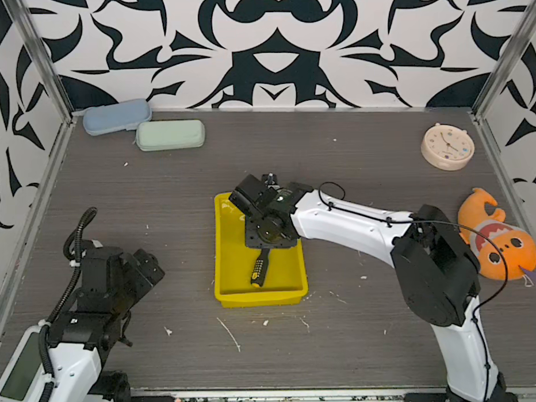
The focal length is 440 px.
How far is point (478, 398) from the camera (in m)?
0.63
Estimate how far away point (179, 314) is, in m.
0.88
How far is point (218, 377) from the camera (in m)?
0.81
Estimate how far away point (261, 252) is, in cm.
93.9
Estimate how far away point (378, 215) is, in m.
0.58
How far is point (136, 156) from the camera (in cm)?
113.8
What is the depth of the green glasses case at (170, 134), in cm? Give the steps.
Edge pixels: (133, 137), (206, 131)
Physical size ≈ 19.1 cm
Apparent size = √((206 − 133)² + (137 − 131)²) = 73 px
Depth = focal length × physical size / apparent size = 440 × 19.1 / 73 = 115.1 cm
